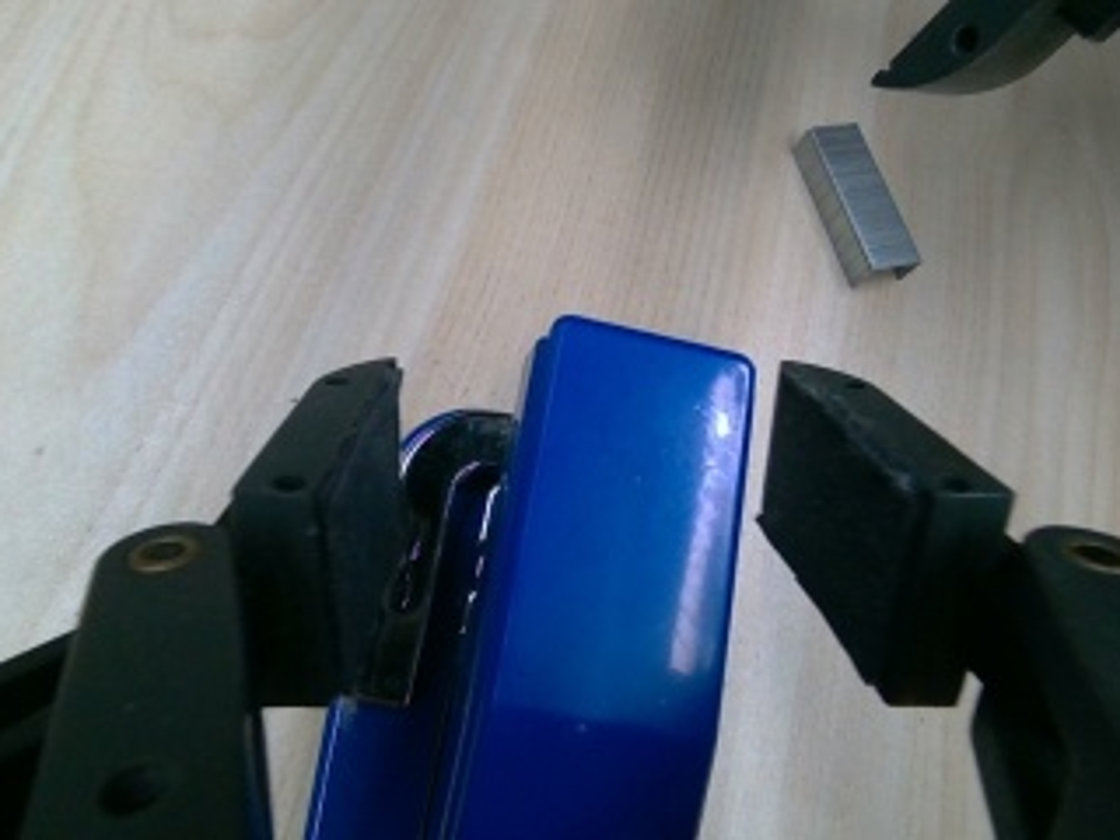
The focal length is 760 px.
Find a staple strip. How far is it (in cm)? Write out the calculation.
Location: (855, 201)
Opposite edges: (822, 219), (888, 188)
Size in pixels = sqrt((888 - 822)^2 + (219 - 188)^2) = 73 px
Actual size: about 1.5 cm
Distance = focal length * actual size / size in pixels = 760 * 1.5 / 73 = 15.6 cm
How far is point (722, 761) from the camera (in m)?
0.125
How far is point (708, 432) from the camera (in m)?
0.078
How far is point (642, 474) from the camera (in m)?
0.075
